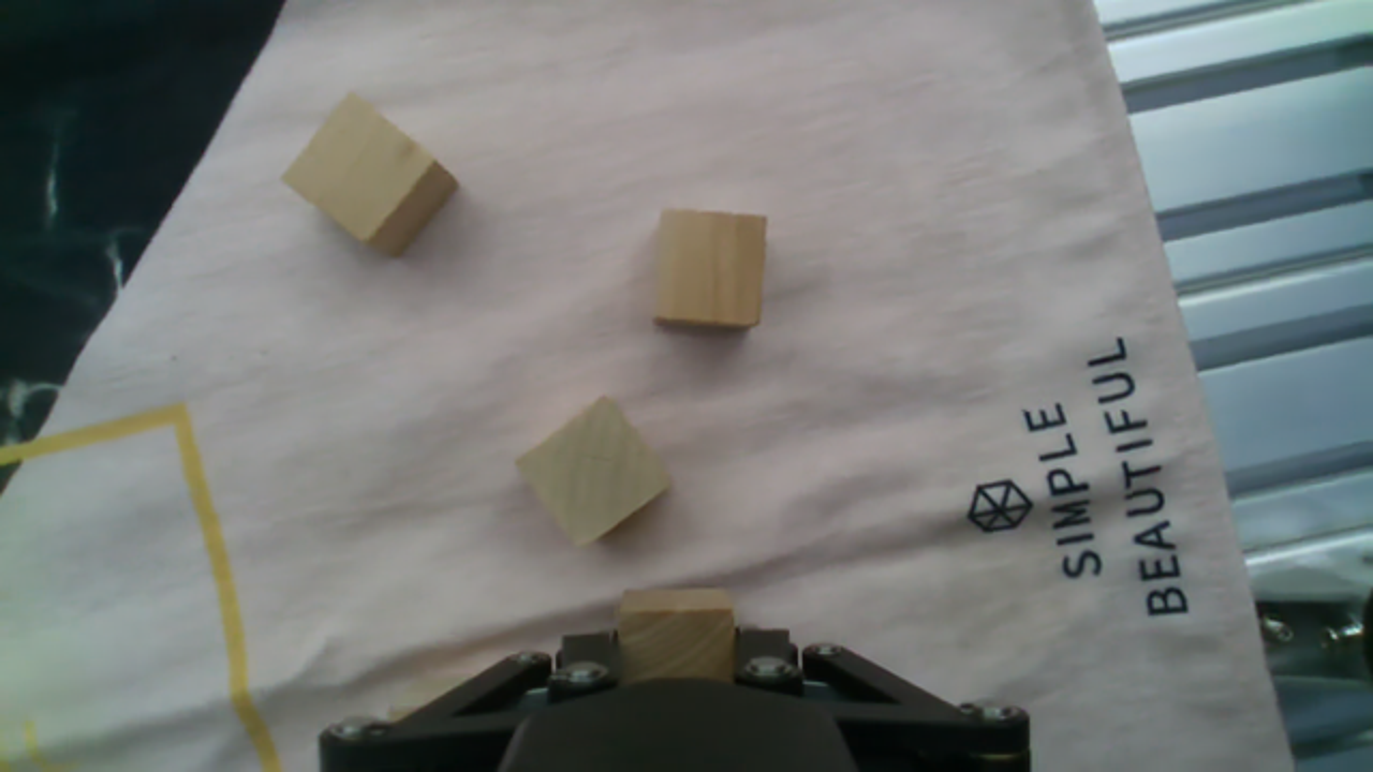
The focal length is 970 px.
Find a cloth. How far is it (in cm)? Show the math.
Pixel: (494, 279)
Endpoints: (69, 385), (1198, 385)
Apparent size = 1198 - 69 = 1129 px
Physical size ≈ 33.1 cm
Distance from the camera = focal length * physical size / apparent size = 970 * 33.1 / 1129 = 28.4 cm
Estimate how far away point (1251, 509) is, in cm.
29.2
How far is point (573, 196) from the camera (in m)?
0.289
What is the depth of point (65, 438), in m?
0.287
